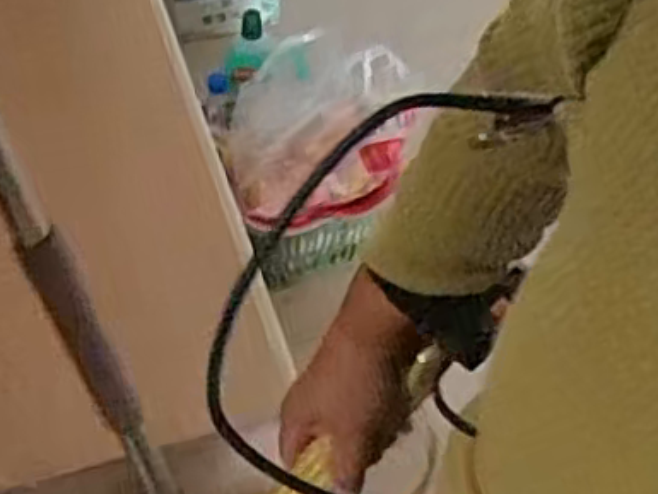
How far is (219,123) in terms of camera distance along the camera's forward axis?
62.03 inches

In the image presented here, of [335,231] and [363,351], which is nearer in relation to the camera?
[363,351]

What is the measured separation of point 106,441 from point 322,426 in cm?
34.3

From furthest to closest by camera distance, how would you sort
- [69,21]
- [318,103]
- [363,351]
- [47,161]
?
[47,161]
[69,21]
[318,103]
[363,351]

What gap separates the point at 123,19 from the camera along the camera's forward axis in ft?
5.693

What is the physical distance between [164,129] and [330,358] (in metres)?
1.447

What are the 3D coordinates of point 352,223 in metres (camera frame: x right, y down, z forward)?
(0.035, -0.035, 1.440)

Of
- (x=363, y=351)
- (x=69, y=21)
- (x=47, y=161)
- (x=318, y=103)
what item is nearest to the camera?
(x=363, y=351)

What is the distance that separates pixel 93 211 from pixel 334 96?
0.779 meters

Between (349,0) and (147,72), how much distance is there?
430mm

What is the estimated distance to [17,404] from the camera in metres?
0.880

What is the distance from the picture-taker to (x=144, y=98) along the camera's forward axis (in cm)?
191.8

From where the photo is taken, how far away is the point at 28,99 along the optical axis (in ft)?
5.689

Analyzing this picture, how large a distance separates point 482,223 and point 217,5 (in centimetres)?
133.7

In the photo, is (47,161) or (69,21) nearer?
(69,21)

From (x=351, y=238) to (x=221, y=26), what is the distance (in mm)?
577

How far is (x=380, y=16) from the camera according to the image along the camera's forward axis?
2066mm

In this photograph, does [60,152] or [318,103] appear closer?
[318,103]

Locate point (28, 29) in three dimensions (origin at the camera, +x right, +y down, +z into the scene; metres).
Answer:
(-0.505, -0.366, 1.618)

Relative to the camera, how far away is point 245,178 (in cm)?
139.6

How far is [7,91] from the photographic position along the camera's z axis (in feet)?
5.540

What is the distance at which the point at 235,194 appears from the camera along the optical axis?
4.585ft

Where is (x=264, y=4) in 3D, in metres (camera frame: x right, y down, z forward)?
(-0.121, -0.452, 1.824)
